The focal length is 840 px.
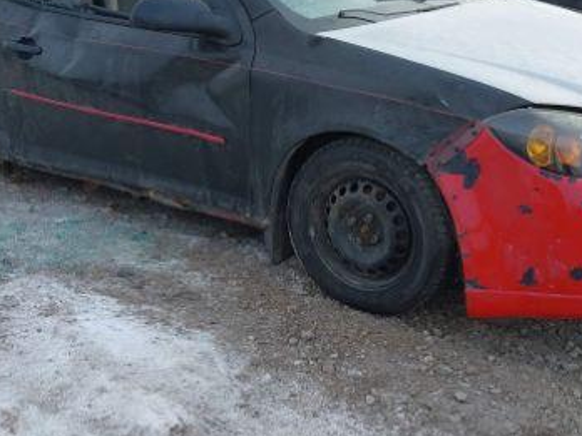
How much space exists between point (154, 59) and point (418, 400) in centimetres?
177

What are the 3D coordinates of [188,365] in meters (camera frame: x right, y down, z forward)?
(-0.34, 0.48, 2.78)

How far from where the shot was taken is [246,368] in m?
2.79

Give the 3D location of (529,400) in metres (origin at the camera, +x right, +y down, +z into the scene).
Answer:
(0.75, 0.57, 2.65)

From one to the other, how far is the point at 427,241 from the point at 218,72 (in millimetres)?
1090

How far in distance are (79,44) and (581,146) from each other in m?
2.24

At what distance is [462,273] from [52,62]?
213 cm

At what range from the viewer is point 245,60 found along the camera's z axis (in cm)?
320

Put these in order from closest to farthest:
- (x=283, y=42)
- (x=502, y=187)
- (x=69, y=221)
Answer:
(x=502, y=187)
(x=283, y=42)
(x=69, y=221)

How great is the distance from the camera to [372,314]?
309cm

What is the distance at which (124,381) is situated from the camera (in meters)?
2.67

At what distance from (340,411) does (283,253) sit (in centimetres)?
94

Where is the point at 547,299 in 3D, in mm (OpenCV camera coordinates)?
(822, 262, 2677)

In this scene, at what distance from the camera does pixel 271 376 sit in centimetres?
275

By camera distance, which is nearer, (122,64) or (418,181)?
(418,181)

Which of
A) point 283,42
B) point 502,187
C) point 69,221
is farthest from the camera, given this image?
point 69,221

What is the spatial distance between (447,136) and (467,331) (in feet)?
2.47

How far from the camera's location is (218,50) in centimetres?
327

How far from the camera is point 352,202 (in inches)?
119

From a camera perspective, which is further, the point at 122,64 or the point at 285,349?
the point at 122,64

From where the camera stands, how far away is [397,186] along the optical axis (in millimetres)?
2865

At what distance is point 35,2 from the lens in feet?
13.1

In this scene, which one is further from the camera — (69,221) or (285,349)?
(69,221)
